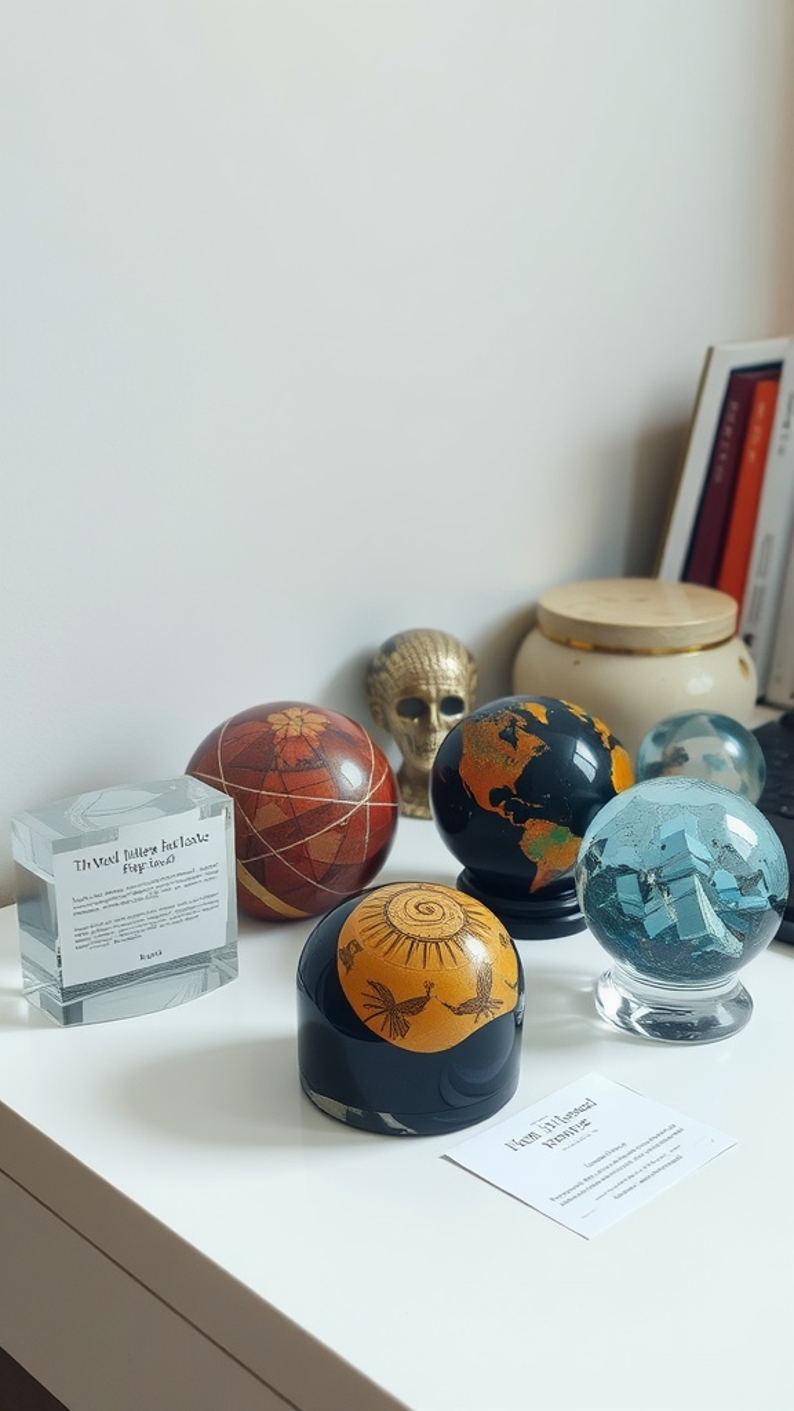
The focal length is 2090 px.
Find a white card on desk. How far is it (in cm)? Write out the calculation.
Pixel: (589, 1152)
Edge pixels: (451, 1160), (734, 1140)
Size in pixels = √((734 − 451)² + (1160 − 1140)²) = 284 px
Physical size ≈ 9.6 cm
Distance = focal length × physical size / size in pixels = 2090 × 9.6 / 284 = 70.6 cm
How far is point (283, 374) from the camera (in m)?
0.890
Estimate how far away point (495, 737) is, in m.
0.815
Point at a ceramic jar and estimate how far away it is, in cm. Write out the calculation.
Pixel: (637, 652)
Edge pixels: (521, 644), (753, 663)
Size in pixels = √((753 − 521)² + (663 − 644)²) = 233 px
Physical size ≈ 10.7 cm
Distance = focal length × physical size / size in pixels = 2090 × 10.7 / 233 = 96.0 cm
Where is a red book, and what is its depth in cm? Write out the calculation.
Pixel: (747, 489)
Edge pixels: (731, 594), (768, 376)
Size in pixels = √((768 − 731)² + (594 − 376)²) = 221 px
Physical size ≈ 11.2 cm
Distance = focal length × physical size / size in pixels = 2090 × 11.2 / 221 = 105.9 cm
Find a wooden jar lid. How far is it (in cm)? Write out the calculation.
Pixel: (636, 615)
Edge pixels: (536, 613), (735, 619)
Size in pixels = √((735 − 536)² + (619 − 613)²) = 199 px
Physical size ≈ 9.3 cm
Distance = focal length × physical size / size in pixels = 2090 × 9.3 / 199 = 97.7 cm
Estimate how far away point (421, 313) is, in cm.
94.0
